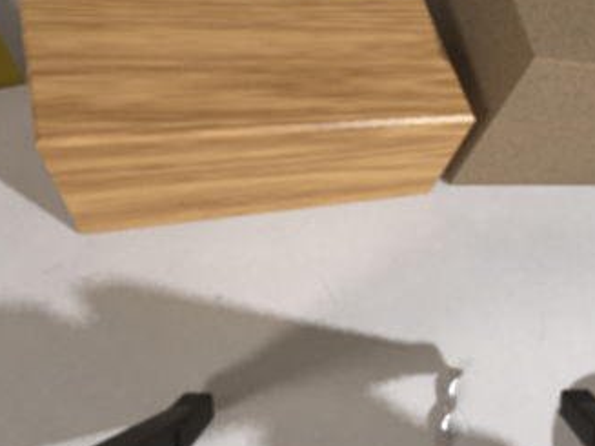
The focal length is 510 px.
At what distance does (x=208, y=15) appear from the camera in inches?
6.33

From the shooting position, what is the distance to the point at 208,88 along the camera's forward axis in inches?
5.82

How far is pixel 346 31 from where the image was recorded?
0.547 ft

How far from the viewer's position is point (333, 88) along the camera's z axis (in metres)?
0.15

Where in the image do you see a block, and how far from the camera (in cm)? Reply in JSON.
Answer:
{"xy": [231, 91], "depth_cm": 14.8}

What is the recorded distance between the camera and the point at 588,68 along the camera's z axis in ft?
0.48

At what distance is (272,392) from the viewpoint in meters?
0.15

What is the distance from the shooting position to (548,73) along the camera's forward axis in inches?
5.85

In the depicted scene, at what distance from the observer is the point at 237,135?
5.65 inches

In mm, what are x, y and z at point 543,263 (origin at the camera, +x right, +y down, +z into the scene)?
(97, 15, 187)
